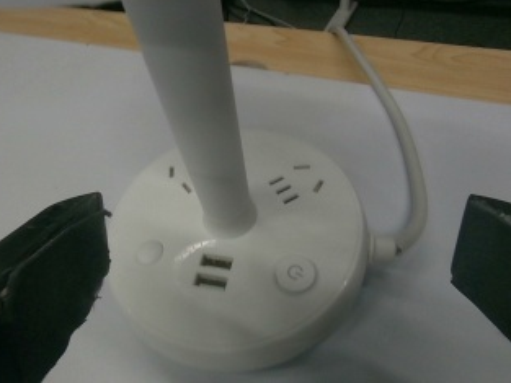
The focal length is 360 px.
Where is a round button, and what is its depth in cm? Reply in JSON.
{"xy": [294, 269], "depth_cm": 14.2}
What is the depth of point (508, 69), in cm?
28.5
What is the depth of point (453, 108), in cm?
23.2
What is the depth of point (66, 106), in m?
0.283
